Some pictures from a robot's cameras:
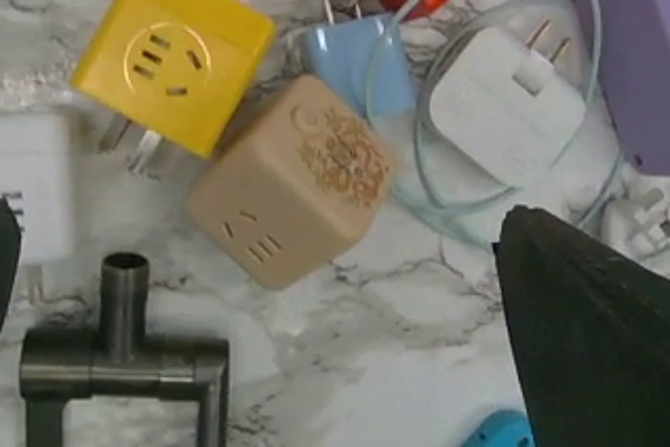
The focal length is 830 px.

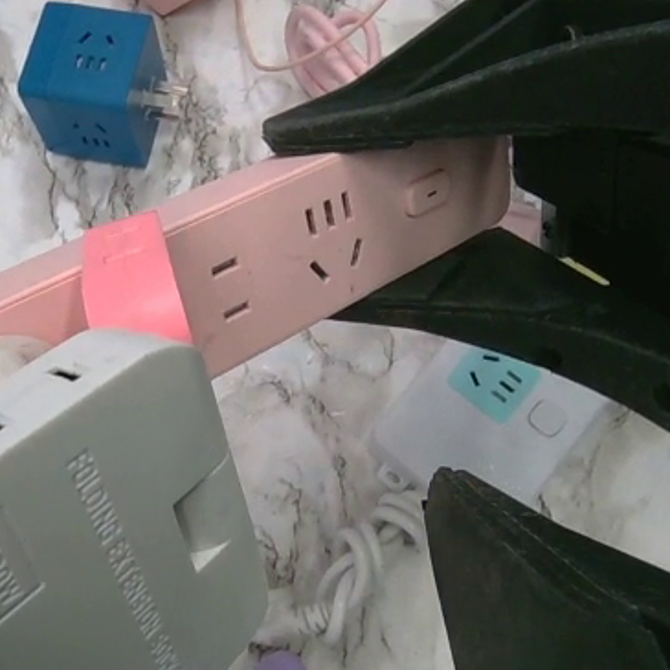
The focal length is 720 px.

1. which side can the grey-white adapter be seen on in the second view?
Left.
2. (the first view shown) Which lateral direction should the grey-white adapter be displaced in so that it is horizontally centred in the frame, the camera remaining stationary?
Left.
